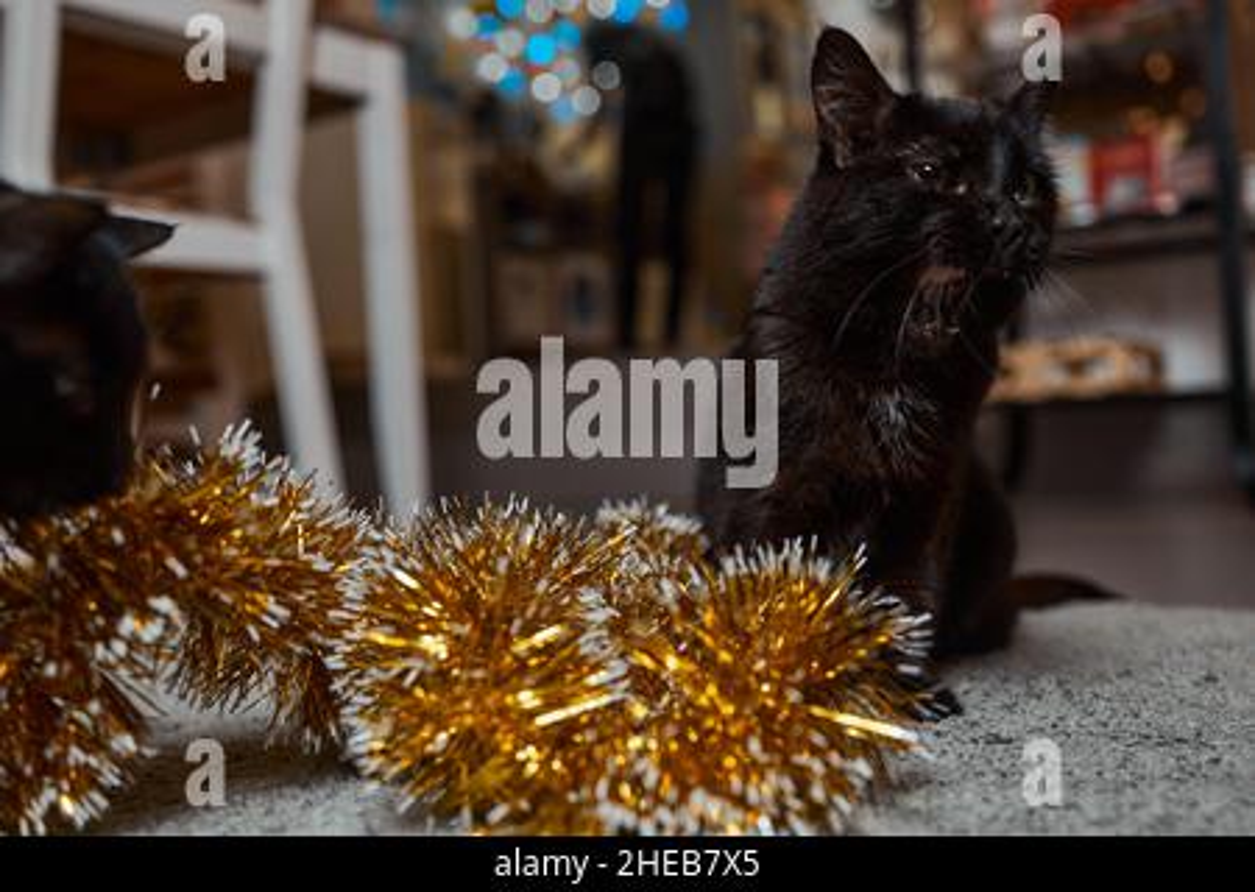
The black cat at (x=899, y=344) and the spot at (x=598, y=756): which is further from the camera? The black cat at (x=899, y=344).
What's the camera-distance offset of the spot at (x=840, y=59) beyond the spot at (x=4, y=330), in cm? 18.8 centimeters.
The gold tinsel garland at (x=623, y=678): less than 200 centimeters from camera? Yes.
